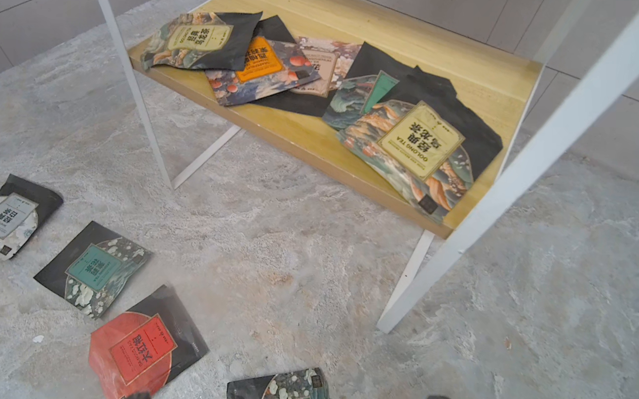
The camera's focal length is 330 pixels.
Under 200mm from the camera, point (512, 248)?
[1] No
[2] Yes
[1]
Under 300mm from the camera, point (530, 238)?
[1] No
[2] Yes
[1]
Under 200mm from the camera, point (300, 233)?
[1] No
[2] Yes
[1]
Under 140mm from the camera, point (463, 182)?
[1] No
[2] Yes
[1]
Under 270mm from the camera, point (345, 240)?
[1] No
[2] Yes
[1]
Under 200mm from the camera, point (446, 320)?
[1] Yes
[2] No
[2]
